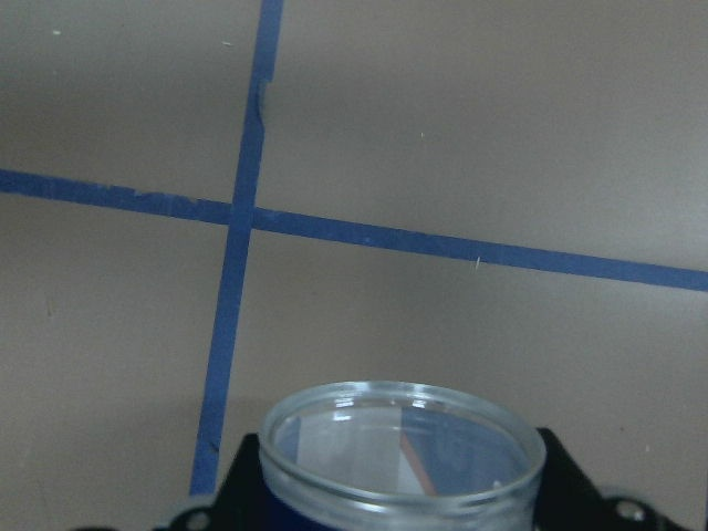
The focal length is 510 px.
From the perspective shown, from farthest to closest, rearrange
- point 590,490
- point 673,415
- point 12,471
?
point 673,415 > point 12,471 > point 590,490

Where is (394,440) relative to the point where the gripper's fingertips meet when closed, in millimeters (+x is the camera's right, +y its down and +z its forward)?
(2, 5, 26)

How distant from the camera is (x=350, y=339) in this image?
0.23 meters

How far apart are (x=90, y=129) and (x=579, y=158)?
0.743 feet

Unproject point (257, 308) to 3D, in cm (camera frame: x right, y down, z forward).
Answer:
(-4.3, 1.8, 22.4)

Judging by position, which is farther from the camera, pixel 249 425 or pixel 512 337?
pixel 512 337

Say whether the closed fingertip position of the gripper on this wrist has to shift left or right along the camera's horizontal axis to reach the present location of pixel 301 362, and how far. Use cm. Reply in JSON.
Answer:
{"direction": "left", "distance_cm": 3.6}

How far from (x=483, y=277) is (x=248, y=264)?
108 millimetres

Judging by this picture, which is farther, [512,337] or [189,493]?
[512,337]

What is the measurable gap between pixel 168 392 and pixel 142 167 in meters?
0.10

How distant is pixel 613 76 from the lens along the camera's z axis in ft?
0.85

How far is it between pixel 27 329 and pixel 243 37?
156mm

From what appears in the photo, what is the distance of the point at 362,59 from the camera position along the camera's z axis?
0.24 m

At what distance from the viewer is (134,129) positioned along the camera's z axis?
0.22 metres

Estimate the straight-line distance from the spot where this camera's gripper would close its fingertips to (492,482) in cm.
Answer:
3.4

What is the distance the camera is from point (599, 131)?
10.08 inches

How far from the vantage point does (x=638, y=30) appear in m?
0.27

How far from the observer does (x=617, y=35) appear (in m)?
0.26

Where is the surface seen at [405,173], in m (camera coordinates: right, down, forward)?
(0.023, -0.044, 0.239)

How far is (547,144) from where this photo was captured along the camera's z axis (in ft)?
0.82

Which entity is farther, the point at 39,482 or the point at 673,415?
the point at 673,415

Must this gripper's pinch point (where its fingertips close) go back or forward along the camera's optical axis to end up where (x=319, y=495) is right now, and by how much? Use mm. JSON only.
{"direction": "back", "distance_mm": 25}

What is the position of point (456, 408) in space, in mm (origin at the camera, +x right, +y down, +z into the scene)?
(38, 54, 195)

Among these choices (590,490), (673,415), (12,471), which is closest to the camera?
(590,490)

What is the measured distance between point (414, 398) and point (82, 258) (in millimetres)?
148

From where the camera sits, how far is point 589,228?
0.823ft

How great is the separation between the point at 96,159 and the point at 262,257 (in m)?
0.08
